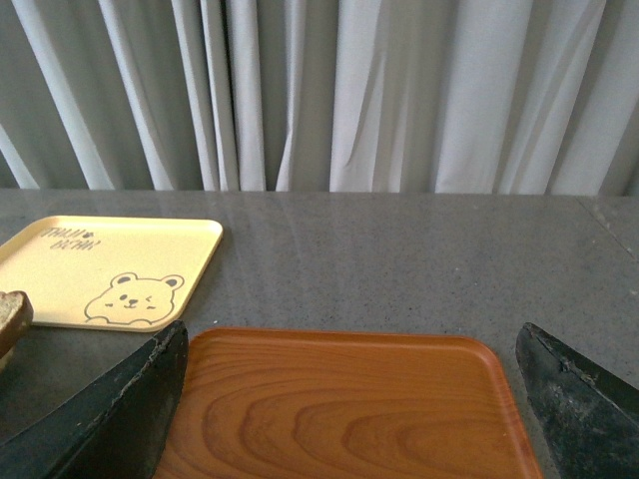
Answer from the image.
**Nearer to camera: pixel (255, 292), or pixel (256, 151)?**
Pixel (255, 292)

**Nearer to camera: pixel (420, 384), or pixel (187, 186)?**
Pixel (420, 384)

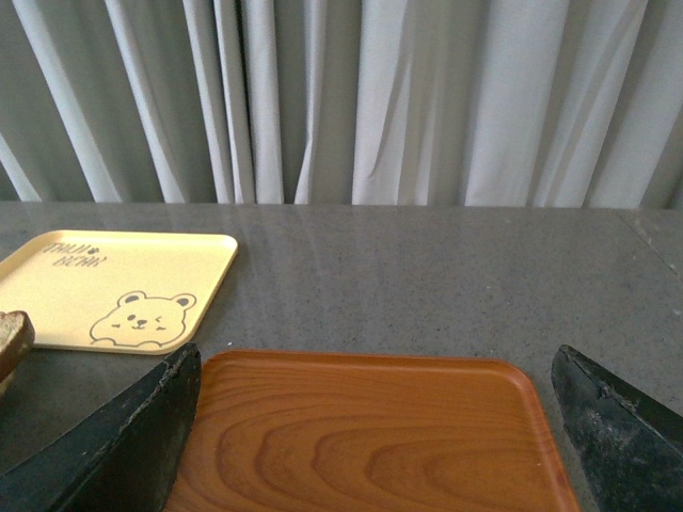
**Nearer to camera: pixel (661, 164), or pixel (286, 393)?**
Pixel (286, 393)

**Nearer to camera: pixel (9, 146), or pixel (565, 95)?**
Pixel (565, 95)

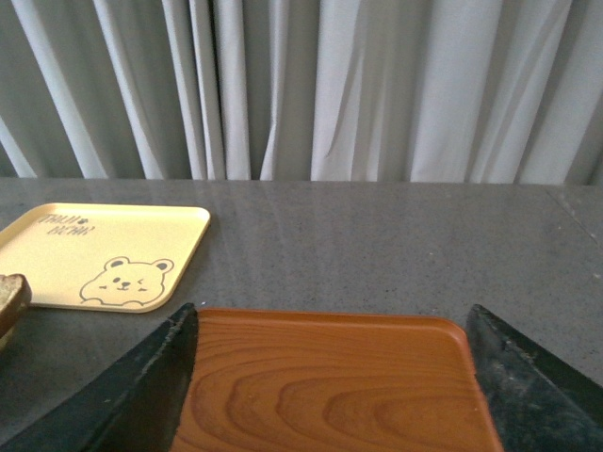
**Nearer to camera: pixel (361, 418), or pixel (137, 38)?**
Pixel (361, 418)

